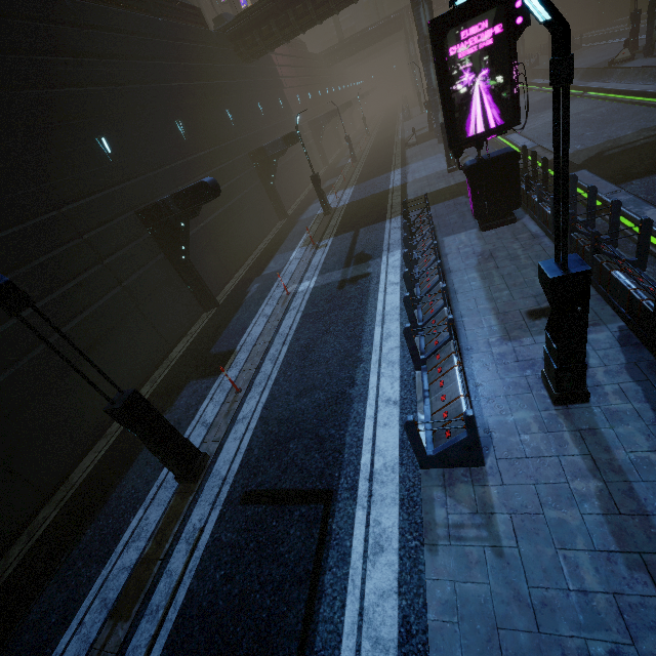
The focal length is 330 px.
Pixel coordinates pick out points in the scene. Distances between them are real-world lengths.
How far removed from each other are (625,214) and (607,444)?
28.2ft

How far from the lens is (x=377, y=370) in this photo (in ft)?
25.7

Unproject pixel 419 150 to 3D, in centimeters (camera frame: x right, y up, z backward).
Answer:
(729, 1413, -2606)

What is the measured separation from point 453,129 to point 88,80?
43.3ft

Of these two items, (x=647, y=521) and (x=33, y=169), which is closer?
(x=647, y=521)

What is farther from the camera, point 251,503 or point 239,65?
point 239,65

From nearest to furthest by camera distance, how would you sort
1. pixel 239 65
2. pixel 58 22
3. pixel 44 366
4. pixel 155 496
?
1. pixel 155 496
2. pixel 44 366
3. pixel 58 22
4. pixel 239 65

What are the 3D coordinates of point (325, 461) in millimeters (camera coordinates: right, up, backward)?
(-50, -2598, -6371)

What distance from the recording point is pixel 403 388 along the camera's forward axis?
7090mm

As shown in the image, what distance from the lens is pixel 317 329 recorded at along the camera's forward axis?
10.4 meters

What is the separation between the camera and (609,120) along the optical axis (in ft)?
60.6

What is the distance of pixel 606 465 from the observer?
15.0 ft

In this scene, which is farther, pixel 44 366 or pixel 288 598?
pixel 44 366

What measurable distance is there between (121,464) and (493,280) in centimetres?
1113

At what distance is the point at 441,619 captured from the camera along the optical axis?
13.0ft

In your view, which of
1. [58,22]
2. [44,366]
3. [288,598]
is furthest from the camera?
[58,22]

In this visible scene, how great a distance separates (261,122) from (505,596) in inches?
1187

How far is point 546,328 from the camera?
528cm

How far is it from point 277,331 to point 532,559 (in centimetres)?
884

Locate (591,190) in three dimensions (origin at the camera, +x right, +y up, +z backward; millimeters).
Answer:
(6758, 3530, -8398)

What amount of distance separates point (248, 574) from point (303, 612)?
1.16 metres

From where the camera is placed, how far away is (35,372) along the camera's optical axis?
348 inches

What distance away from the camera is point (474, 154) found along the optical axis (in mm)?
19344
